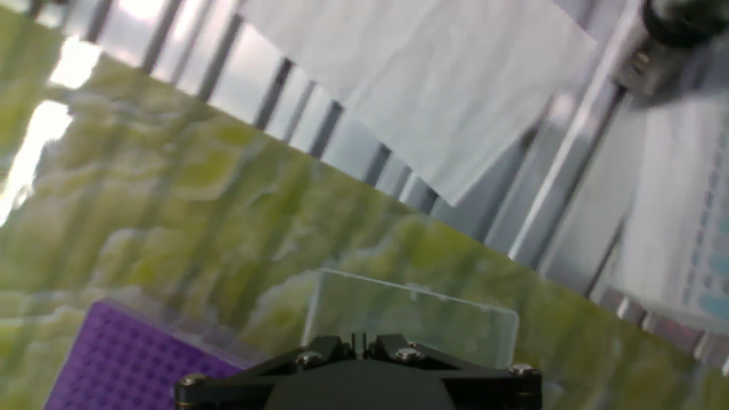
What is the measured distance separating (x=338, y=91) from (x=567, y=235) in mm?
179

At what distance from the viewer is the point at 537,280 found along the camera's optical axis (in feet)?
1.119

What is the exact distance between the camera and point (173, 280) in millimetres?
332

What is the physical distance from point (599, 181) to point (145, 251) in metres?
0.301

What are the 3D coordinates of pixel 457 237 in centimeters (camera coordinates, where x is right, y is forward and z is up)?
(5.9, 34.0, -2.4)

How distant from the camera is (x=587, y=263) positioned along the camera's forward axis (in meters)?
0.342

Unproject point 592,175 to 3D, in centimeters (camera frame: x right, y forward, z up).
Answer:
(14.9, 34.3, 1.6)

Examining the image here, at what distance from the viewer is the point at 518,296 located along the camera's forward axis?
0.341 meters

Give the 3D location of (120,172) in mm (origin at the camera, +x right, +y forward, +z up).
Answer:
(-159, 332, 18)

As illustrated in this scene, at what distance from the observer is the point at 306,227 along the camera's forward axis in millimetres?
335

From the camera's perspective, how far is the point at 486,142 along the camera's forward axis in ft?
1.121

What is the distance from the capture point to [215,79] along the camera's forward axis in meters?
0.341

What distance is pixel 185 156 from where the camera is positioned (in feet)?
1.092

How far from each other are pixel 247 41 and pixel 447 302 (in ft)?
0.711

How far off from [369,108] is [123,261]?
0.188 metres

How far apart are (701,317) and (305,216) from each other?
0.869ft

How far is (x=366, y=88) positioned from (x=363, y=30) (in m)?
0.038

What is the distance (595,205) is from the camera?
13.52 inches
